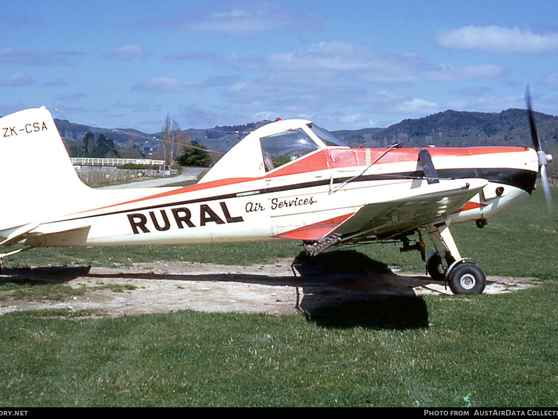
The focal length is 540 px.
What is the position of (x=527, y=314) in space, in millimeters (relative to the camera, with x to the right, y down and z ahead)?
(3374, 1418, 7378)

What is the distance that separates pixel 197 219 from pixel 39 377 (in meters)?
4.36

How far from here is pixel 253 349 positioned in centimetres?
578

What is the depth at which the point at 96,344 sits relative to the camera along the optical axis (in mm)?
5794

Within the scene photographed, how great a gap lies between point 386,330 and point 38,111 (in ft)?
22.3

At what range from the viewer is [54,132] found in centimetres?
927

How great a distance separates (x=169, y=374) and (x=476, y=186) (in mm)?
3963

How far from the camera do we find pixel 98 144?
35.8 m

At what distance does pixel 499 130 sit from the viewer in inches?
1764

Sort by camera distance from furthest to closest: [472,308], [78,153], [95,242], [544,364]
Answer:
[78,153], [95,242], [472,308], [544,364]

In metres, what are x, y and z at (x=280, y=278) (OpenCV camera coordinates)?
(0.03, 1.33, 10.42)

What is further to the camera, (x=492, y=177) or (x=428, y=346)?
(x=492, y=177)

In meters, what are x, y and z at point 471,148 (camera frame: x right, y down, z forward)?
(3.22, -1.03, 9.09)

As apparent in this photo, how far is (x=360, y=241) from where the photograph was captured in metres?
9.63

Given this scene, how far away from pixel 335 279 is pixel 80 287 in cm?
459

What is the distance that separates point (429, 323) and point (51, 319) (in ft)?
15.8

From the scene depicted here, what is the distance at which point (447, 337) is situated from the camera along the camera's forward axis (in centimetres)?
629

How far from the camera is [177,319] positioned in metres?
6.87

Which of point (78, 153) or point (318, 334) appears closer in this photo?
point (318, 334)

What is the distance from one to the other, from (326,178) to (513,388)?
15.0 feet

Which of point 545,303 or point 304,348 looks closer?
point 304,348

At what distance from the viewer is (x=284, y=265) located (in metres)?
12.0

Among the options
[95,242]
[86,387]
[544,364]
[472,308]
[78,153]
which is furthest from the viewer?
[78,153]
